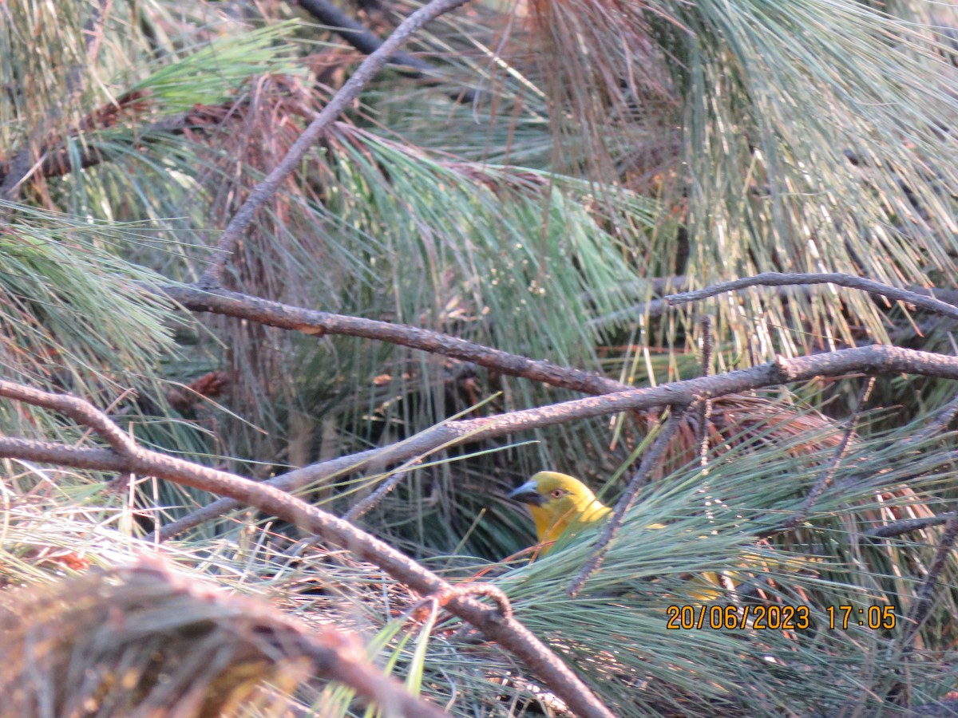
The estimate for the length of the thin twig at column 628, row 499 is 8.5 centimetres.
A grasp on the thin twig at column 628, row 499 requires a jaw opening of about 0.5 centimetres.
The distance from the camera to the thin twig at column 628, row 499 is 52.9 centimetres.
